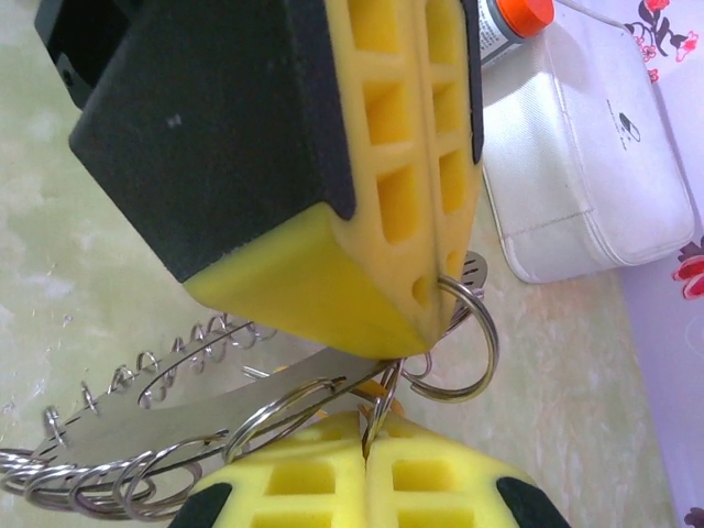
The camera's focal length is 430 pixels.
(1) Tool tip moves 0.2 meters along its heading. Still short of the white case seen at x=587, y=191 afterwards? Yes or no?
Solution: yes
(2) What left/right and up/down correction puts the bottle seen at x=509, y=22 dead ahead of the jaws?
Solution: 0.114 meters right, then 0.104 meters up
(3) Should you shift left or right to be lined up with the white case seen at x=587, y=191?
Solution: right
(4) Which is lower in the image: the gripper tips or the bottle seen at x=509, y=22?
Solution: the gripper tips
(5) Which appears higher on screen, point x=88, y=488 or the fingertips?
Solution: the fingertips
